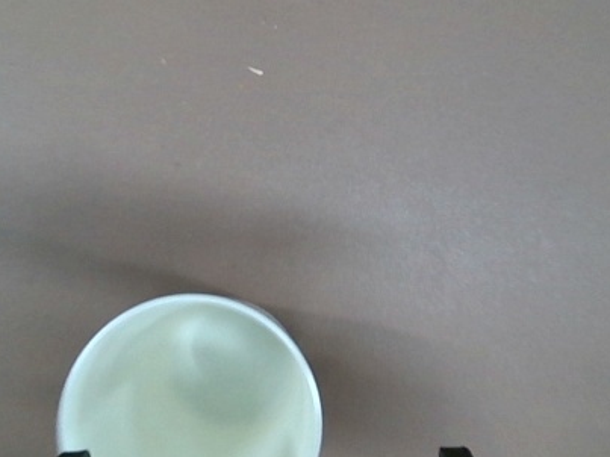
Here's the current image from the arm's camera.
the spot at (x=105, y=18) distance from the cup at (x=191, y=425):
16.7 centimeters
spatial distance the spot at (x=106, y=453) to the spot at (x=9, y=329):
8.1 centimeters
farther from lens, the cup at (x=191, y=425) or the spot at (x=106, y=453):
the cup at (x=191, y=425)
